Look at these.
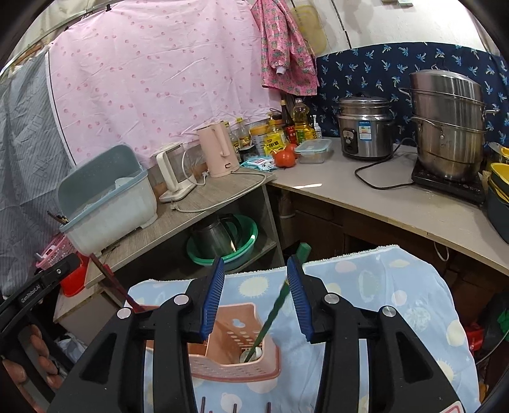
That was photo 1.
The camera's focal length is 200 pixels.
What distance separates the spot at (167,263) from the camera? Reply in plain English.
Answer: Somewhere near 939 millimetres.
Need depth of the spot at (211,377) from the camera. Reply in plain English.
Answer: Maybe 224 millimetres.
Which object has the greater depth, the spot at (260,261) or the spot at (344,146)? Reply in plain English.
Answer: The spot at (260,261) lies farther out.
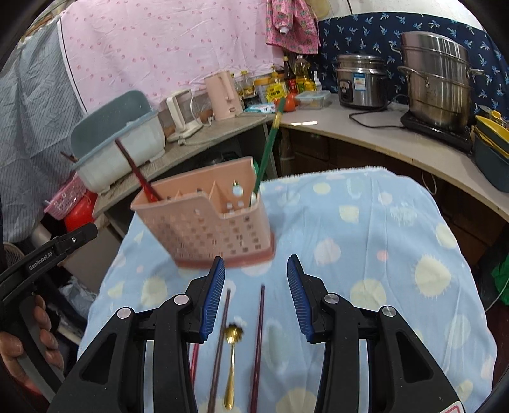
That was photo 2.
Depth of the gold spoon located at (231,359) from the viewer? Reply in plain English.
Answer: I'd estimate 199 millimetres.
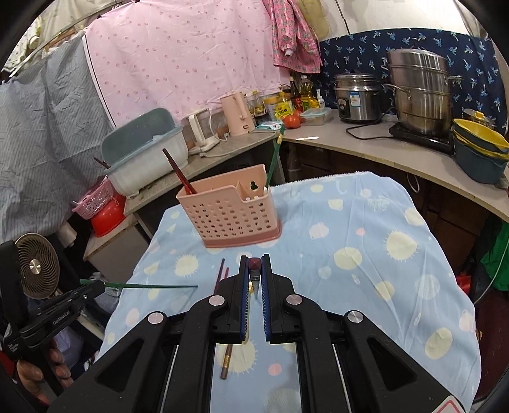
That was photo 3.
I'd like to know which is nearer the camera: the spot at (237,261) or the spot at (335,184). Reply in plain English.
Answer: Looks like the spot at (237,261).
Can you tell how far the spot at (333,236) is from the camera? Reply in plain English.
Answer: The camera is 374 millimetres from the spot at (333,236).
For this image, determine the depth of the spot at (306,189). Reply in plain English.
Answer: It's about 503 millimetres away.
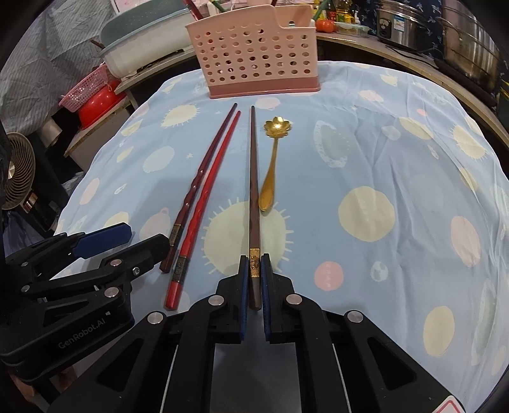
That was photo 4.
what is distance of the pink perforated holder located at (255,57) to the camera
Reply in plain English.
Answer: Estimated at 220 millimetres.
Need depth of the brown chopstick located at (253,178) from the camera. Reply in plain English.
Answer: Around 167 millimetres.
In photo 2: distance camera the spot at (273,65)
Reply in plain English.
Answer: It's 979 millimetres away.
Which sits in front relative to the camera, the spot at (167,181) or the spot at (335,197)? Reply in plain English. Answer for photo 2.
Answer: The spot at (167,181) is closer to the camera.
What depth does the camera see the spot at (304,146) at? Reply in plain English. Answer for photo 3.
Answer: About 988 millimetres from the camera.
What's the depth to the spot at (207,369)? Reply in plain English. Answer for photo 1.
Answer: 192 millimetres or so.
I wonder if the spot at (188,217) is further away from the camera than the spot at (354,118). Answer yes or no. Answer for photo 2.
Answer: No
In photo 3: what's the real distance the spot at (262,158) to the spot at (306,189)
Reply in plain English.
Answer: That's roughly 658 millimetres.
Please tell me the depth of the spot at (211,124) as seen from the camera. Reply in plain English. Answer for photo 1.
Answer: The camera is 753 millimetres from the spot at (211,124).
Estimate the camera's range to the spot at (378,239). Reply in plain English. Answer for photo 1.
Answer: Around 563 millimetres.
